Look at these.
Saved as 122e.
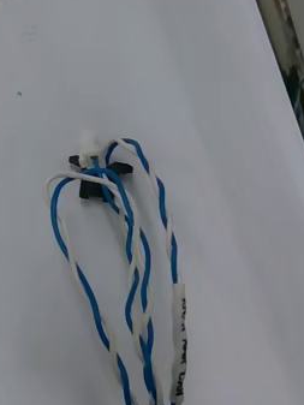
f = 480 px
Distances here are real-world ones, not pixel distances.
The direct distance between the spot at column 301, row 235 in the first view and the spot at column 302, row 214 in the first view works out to 0.6 cm.
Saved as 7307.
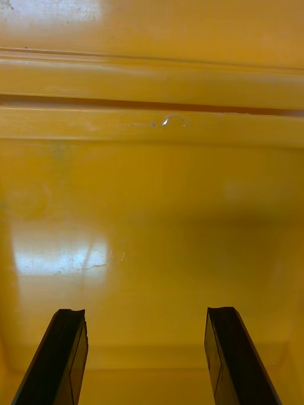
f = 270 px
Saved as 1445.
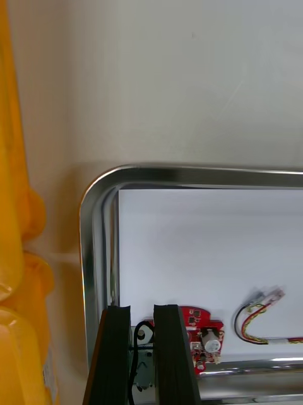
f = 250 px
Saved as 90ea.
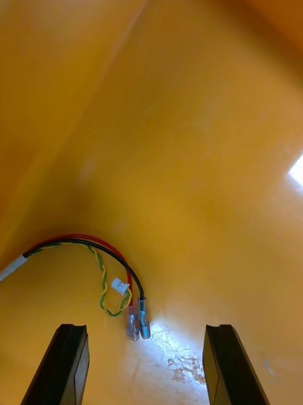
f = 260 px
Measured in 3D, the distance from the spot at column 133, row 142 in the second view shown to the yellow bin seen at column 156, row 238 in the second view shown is 11.7 cm.
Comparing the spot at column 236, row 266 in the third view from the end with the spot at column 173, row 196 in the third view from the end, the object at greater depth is the spot at column 236, row 266 in the third view from the end.
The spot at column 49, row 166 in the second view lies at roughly 19.6 cm from the camera.
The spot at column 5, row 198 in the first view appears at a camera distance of 12.2 cm.
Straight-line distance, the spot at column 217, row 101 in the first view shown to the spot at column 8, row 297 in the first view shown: 7.4 cm.
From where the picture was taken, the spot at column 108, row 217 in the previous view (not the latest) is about 19.8 cm away.
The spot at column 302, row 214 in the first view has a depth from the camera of 12.7 cm.
